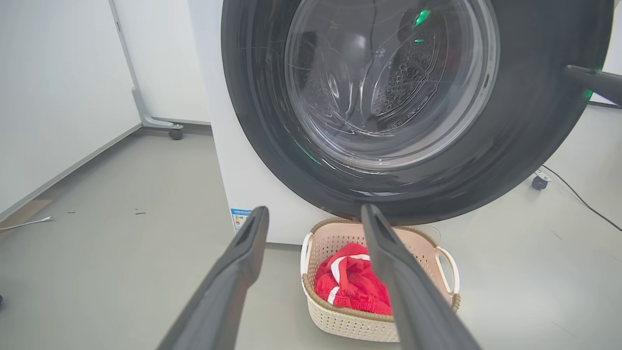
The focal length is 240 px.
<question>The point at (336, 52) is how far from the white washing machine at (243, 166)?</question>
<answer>The direct distance between the white washing machine at (243, 166) and the point at (336, 52) works out to 0.276 m.</answer>
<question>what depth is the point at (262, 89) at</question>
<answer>In this image, the depth of the point at (262, 89) is roughly 0.389 m.</answer>
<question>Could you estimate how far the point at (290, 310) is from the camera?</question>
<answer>Measured from the camera, the point at (290, 310) is 0.498 m away.</answer>
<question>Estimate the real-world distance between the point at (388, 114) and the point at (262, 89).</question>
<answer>A string stretched from the point at (388, 114) to the point at (262, 89) would measure 0.233 m.</answer>
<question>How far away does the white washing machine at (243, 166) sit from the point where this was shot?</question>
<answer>Seen from the camera, the white washing machine at (243, 166) lies at a depth of 0.485 m.</answer>
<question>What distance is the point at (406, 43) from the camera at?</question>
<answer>From the viewpoint of this photo, the point at (406, 43) is 0.376 m away.</answer>
